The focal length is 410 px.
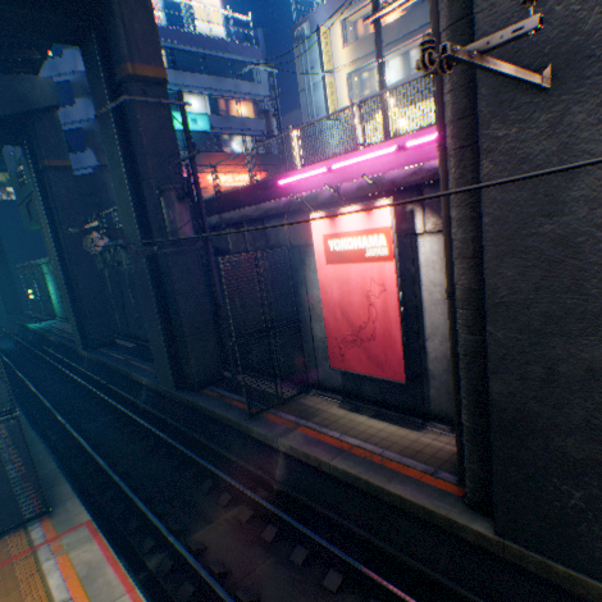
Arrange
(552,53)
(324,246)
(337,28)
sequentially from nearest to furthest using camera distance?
(552,53), (324,246), (337,28)

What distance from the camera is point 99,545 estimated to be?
301 inches

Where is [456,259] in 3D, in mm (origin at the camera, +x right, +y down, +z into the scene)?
(2475, -640, 6496)

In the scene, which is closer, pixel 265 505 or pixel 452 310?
pixel 452 310

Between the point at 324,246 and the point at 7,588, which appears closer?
the point at 7,588

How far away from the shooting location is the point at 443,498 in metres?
7.45

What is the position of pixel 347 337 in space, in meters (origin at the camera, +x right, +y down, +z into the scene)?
(1.28, 1.02, 11.01)

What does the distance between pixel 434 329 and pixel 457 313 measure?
3.10 meters

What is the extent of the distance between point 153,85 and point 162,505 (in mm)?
13203

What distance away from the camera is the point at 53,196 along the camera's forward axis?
80.8 feet

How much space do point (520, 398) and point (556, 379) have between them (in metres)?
0.59

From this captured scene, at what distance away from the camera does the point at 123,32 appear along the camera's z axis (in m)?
13.7

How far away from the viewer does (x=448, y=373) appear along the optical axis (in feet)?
31.5

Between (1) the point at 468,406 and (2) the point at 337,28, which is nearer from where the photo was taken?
(1) the point at 468,406

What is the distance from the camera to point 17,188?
42.0 metres

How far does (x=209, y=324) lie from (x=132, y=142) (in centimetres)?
677

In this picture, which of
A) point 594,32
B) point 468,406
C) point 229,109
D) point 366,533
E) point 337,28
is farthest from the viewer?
point 229,109

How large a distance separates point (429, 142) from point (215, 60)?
111 ft

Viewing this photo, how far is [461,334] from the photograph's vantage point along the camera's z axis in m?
6.66

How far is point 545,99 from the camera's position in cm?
484

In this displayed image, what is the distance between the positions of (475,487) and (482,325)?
3.01 m

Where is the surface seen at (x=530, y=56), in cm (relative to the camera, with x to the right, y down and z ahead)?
(266, -279, 488)

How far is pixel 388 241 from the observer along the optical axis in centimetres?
938
